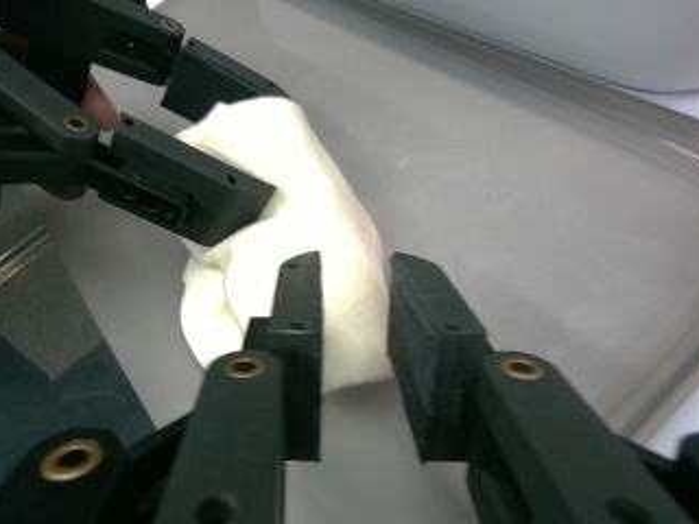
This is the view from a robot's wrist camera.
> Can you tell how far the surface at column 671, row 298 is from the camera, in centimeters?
12.3
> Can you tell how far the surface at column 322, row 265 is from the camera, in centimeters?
10.2
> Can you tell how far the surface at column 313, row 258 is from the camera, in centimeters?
9.7
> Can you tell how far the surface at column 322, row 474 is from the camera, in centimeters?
11.6
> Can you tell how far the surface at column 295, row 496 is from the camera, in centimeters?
11.4
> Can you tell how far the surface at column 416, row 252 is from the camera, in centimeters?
14.5
